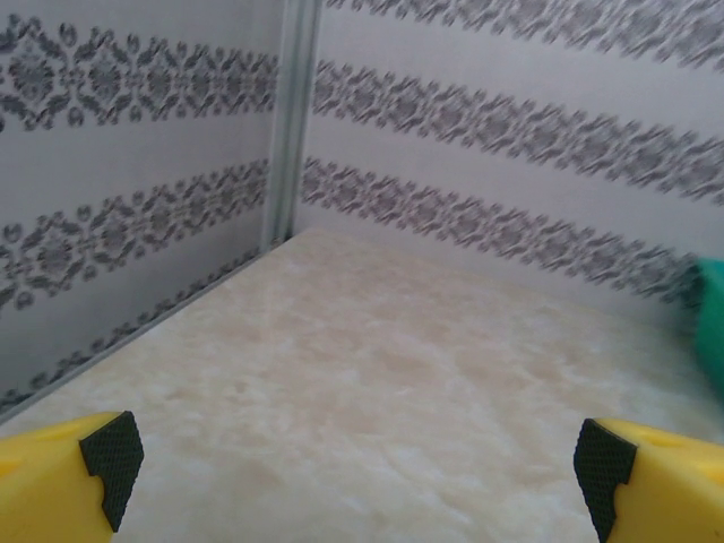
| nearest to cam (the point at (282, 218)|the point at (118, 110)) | the point at (118, 110) |
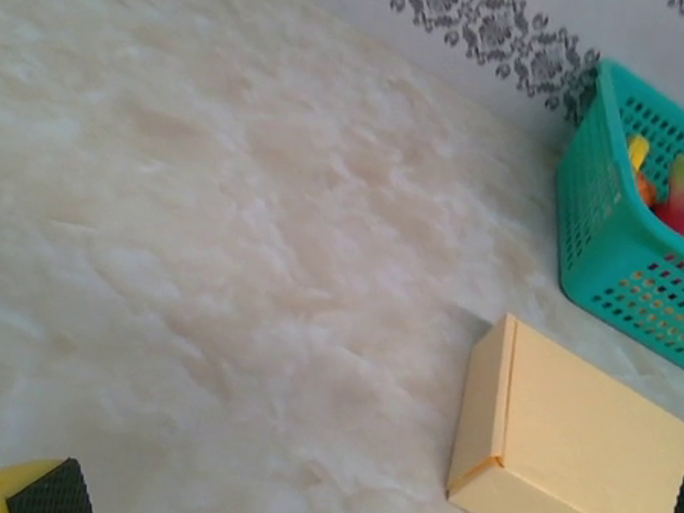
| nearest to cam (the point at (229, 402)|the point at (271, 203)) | the point at (229, 402) |
